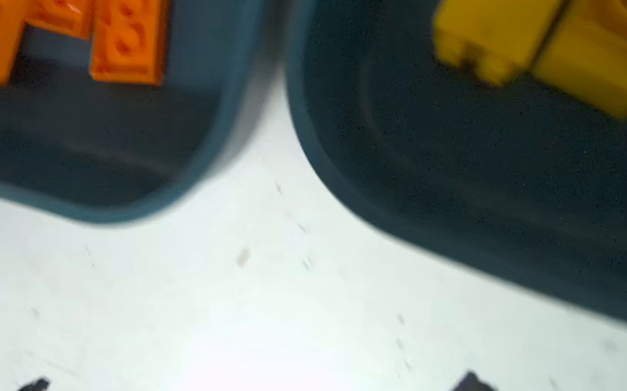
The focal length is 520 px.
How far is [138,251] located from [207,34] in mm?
99

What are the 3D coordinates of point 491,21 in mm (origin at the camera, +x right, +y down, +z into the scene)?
(58, -55, 174)

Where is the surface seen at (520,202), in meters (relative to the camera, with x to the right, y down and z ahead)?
(0.074, 0.000, 0.204)

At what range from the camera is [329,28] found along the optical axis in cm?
17.0

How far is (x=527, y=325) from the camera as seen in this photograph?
8.27 inches

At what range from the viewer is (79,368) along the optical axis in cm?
25.0

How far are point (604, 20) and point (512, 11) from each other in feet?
0.10

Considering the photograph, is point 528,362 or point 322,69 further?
point 528,362

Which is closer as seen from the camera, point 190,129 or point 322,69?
point 322,69

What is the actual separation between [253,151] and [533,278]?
122 mm

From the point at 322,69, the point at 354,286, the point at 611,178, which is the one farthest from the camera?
the point at 354,286

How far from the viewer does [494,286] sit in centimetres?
21.2

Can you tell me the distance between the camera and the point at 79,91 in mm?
241

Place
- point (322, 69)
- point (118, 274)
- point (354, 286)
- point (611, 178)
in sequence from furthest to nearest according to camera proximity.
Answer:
1. point (118, 274)
2. point (354, 286)
3. point (611, 178)
4. point (322, 69)

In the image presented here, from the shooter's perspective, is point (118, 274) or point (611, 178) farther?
point (118, 274)

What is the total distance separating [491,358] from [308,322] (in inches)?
2.72

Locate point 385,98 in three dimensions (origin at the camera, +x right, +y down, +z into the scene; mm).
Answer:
(28, -38, 210)

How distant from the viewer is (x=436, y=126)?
208 millimetres

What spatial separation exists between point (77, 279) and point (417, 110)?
0.568ft

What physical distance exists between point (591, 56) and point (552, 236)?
60 mm

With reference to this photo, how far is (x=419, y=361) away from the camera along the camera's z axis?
0.22 meters

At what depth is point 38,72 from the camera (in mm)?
245

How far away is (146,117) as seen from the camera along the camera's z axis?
23.4cm
